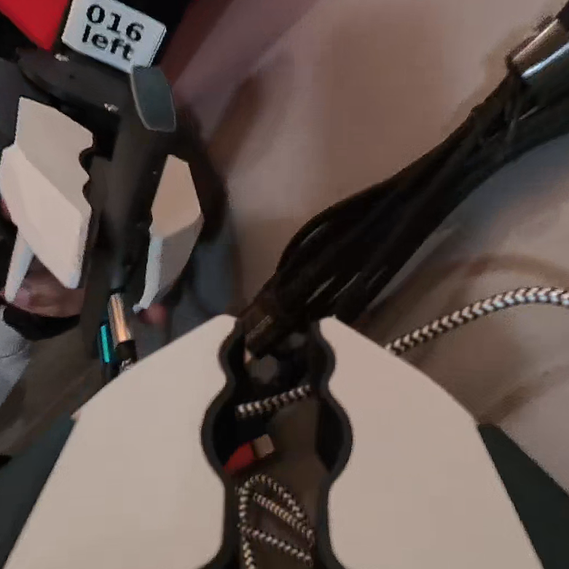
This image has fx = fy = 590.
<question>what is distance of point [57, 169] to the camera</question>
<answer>~19.5 cm</answer>
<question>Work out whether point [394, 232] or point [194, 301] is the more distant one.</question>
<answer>Point [194, 301]</answer>
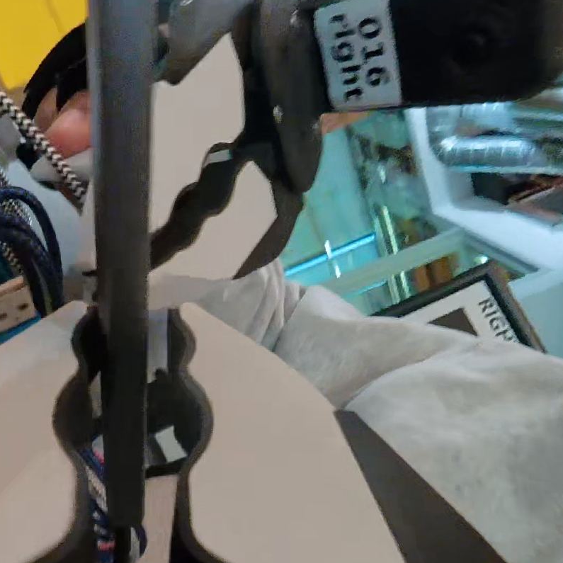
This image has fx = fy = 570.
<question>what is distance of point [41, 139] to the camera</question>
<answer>~16.8 cm</answer>
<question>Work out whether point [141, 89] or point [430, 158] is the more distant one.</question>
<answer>Point [430, 158]</answer>
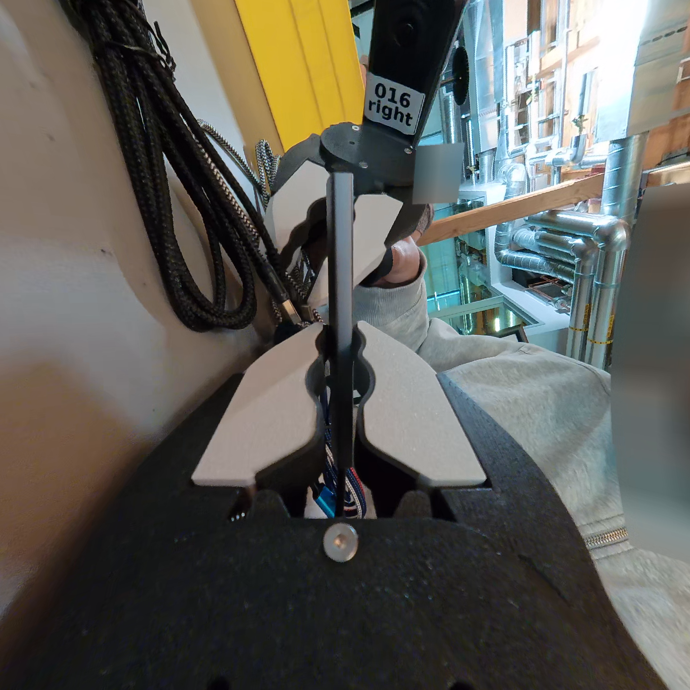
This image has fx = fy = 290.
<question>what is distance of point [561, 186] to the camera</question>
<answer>~257.9 cm</answer>
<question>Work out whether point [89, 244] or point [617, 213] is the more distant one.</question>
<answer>Point [617, 213]</answer>
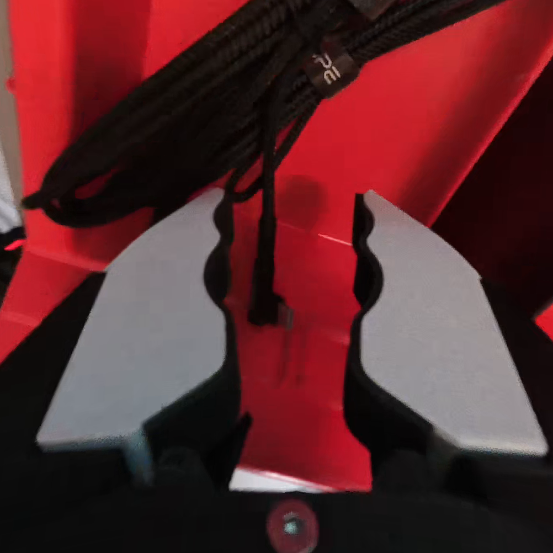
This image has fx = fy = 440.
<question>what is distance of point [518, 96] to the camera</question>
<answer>~14.6 cm</answer>
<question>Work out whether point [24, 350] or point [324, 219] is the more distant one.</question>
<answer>Point [324, 219]</answer>
